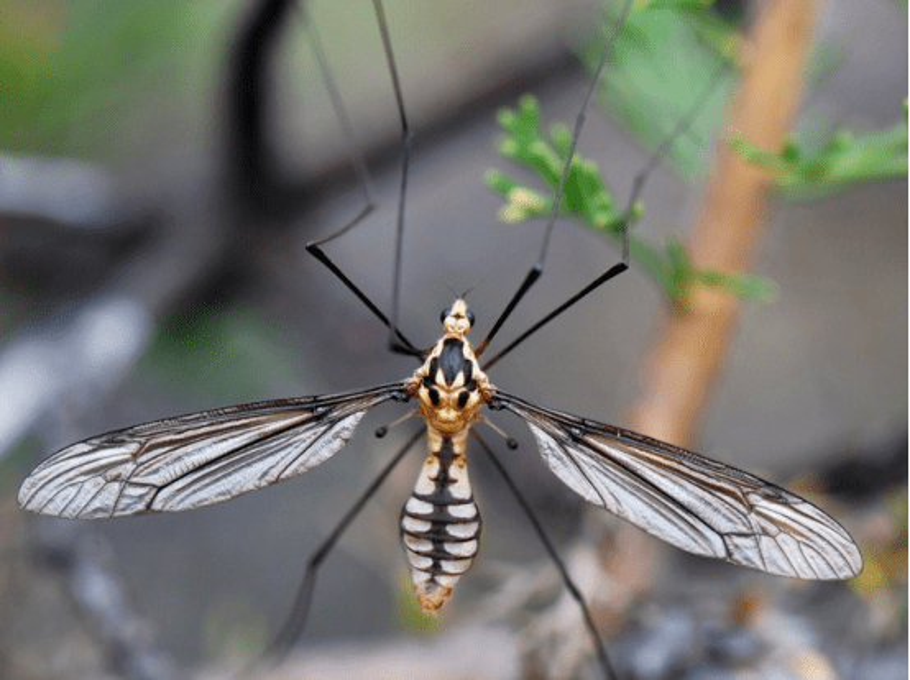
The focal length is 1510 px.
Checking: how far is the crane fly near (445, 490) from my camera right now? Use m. 0.071
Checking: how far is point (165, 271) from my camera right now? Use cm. 8.8
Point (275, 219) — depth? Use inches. 3.7
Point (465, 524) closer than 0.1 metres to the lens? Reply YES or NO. YES.
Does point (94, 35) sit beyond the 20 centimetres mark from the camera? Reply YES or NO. NO.
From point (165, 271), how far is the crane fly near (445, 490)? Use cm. 2.7
